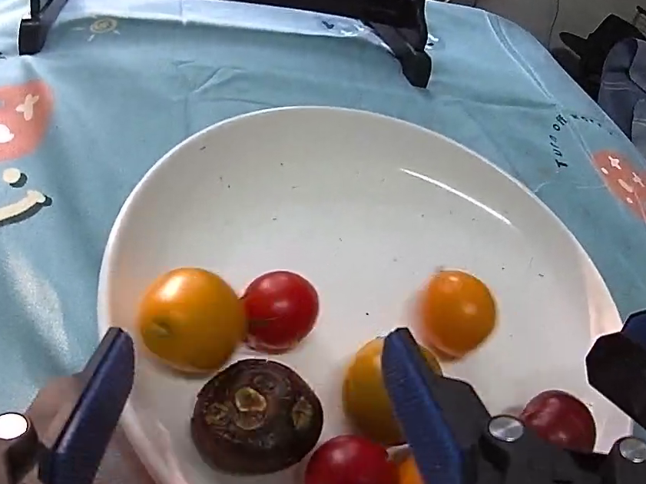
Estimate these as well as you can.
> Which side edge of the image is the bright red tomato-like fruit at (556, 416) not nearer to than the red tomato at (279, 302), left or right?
left
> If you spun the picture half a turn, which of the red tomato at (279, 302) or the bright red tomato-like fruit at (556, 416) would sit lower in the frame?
the red tomato
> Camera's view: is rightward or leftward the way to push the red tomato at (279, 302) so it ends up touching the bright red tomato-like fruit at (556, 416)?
rightward
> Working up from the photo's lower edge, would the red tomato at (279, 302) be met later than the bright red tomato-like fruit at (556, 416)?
yes
